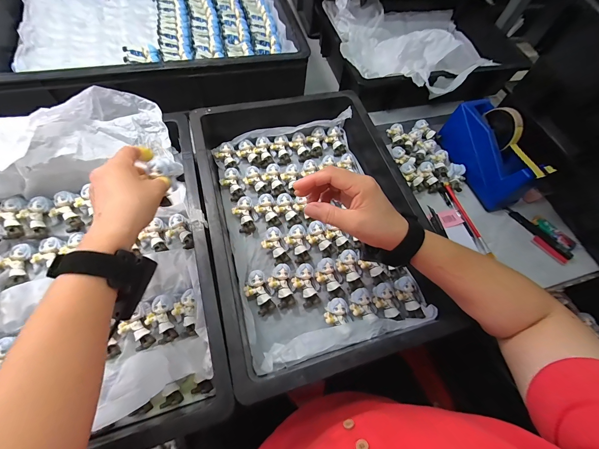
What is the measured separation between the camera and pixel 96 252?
233mm

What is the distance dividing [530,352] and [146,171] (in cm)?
48.8

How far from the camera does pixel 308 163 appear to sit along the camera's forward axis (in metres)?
0.513

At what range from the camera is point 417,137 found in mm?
562

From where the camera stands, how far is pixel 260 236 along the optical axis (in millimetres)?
458

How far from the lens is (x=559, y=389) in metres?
0.243

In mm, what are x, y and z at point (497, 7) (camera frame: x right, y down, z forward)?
(466, -510, 631)

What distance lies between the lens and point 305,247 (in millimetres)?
436

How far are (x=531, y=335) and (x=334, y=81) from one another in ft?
2.062

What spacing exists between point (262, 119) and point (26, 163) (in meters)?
0.375

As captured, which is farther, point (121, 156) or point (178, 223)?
point (178, 223)

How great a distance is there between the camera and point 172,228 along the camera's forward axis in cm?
42.8

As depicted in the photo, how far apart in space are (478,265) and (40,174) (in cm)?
58.7

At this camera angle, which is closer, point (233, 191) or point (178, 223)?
point (178, 223)

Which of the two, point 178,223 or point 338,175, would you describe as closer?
point 338,175

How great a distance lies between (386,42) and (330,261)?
0.536 metres

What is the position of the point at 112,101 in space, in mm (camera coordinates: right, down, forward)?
(-309, -202, 442)

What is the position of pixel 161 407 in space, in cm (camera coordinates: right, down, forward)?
(-17.0, 22.6, 33.1)

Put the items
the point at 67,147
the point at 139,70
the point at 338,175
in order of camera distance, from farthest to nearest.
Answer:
the point at 139,70
the point at 67,147
the point at 338,175

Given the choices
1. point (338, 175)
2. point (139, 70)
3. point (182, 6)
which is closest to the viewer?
point (338, 175)

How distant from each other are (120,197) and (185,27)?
52.1 cm

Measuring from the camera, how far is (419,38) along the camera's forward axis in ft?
1.901

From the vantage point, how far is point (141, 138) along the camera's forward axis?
43.1cm
